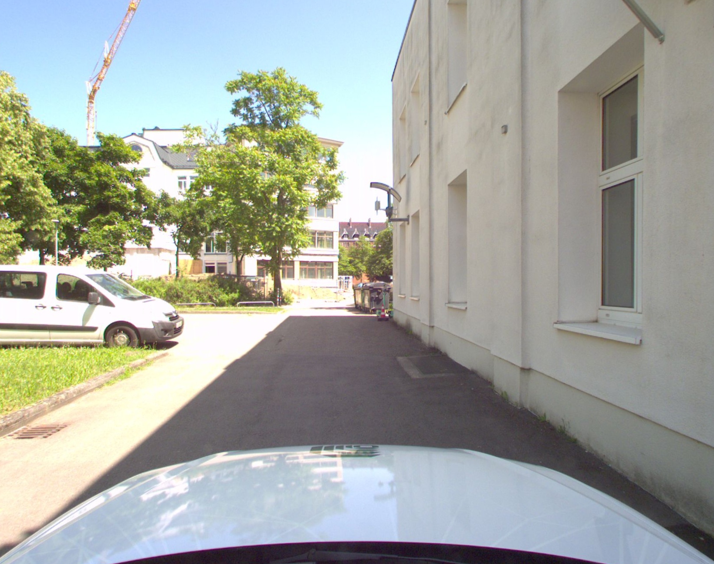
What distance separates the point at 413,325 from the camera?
1168cm

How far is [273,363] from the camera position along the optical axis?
304 inches

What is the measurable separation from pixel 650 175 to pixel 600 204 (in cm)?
127

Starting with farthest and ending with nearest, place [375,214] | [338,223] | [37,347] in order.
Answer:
[338,223] → [375,214] → [37,347]

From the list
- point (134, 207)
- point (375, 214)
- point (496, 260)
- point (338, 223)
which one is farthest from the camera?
point (338, 223)

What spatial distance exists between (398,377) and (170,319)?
5.76 metres

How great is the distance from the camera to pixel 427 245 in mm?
9411

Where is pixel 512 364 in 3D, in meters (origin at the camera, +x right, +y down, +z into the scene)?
(1.84, 0.96, 5.08)

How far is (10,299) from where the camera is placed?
8.49 metres

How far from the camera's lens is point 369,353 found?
8531 millimetres

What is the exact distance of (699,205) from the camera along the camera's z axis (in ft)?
8.66

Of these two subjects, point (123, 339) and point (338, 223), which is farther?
point (338, 223)

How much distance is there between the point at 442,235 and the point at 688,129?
588 centimetres

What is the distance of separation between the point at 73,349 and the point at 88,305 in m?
1.10

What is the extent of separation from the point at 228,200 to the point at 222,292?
5411 millimetres

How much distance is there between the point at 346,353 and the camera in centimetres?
855

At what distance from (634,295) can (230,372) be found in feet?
19.1

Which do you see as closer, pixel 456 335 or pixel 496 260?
pixel 496 260

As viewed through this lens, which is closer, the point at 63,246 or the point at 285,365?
the point at 285,365

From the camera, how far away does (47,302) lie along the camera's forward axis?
861 centimetres

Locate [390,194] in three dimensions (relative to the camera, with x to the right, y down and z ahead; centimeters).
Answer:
(93, -247, 1210)

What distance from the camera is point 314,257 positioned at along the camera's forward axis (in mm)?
57068

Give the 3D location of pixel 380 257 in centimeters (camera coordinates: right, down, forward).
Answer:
(373, -391, 6744)
